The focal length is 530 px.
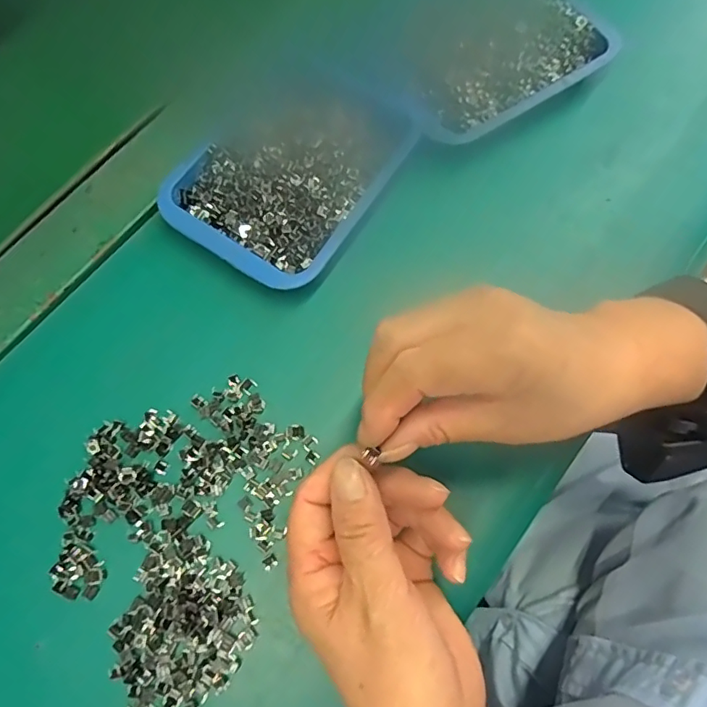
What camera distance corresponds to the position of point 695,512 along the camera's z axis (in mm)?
264

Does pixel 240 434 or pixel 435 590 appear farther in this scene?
pixel 240 434

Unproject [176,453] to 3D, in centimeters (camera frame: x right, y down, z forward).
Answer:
(-10.1, 5.7, 30.4)

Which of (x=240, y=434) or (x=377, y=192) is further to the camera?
(x=377, y=192)

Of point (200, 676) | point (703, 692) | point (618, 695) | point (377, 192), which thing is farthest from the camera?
point (377, 192)

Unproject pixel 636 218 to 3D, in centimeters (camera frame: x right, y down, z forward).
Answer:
(18.6, -8.9, 35.0)

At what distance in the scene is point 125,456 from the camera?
0.991ft

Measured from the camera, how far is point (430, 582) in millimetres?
253

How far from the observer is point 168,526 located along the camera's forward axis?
11.40 inches

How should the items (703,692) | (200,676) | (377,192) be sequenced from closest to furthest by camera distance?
(703,692), (200,676), (377,192)

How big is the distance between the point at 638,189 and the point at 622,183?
0.011 m

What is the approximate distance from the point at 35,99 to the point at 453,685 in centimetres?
110.6

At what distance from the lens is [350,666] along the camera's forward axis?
7.83 inches

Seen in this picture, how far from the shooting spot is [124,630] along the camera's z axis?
0.900 feet

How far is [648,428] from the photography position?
26.6 cm

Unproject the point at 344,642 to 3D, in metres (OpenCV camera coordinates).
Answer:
(-0.003, 0.109, 0.200)

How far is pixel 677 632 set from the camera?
0.760 feet

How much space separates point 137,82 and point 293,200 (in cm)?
81.8

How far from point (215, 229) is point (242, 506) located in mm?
166

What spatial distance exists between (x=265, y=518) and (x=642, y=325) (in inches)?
8.40

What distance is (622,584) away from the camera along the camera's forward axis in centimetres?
28.6

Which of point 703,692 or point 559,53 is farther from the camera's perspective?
point 559,53

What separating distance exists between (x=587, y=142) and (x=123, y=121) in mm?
907
